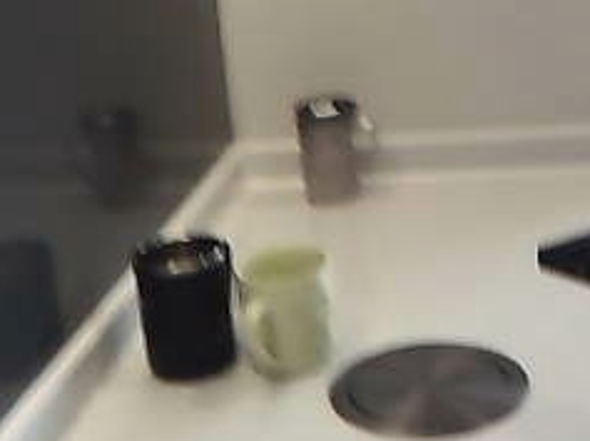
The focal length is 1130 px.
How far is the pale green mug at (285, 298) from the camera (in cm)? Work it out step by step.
True span ≈ 11.4 cm
Opposite edges: (285, 247), (285, 379)
Apparent span = 379 - 247 = 132 px
Depth = focal length · true span / apparent span = 1130 · 11.4 / 132 = 97.6 cm
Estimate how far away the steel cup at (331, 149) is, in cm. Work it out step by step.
True span ≈ 13.5 cm
Opposite edges: (331, 95), (331, 203)
Apparent span = 203 - 95 = 108 px
Depth = focal length · true span / apparent span = 1130 · 13.5 / 108 = 141.2 cm
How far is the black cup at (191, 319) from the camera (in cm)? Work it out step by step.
True span ≈ 12.6 cm
Opposite edges: (180, 238), (200, 378)
Apparent span = √((200 - 180)² + (378 - 238)²) = 141 px
Depth = focal length · true span / apparent span = 1130 · 12.6 / 141 = 101.0 cm
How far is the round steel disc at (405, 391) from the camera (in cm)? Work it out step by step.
True span ≈ 16.5 cm
Opposite edges: (329, 391), (529, 391)
Apparent span = 529 - 329 = 200 px
Depth = focal length · true span / apparent span = 1130 · 16.5 / 200 = 93.2 cm
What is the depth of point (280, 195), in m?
1.47
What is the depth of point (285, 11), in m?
1.48
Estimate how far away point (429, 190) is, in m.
1.43
